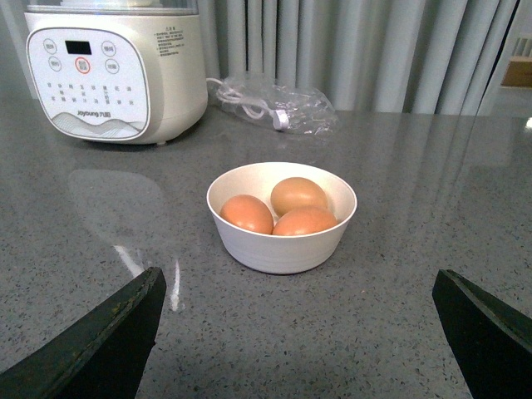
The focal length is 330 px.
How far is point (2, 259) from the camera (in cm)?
26.4
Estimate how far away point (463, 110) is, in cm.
67.5
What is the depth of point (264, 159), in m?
0.46
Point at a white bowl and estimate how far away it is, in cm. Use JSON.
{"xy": [270, 253], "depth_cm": 23.3}
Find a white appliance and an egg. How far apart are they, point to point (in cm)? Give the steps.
White appliance: at (117, 66), depth ≈ 38.9 cm
Egg: at (244, 211), depth ≈ 25.6 cm
Gap across the image ≈ 23.2 cm
Depth gap = 38.9 − 25.6 = 13.3 cm
Distance = √(gap across the image² + depth gap²) = √(23.2² + 13.3²) = 26.7 cm
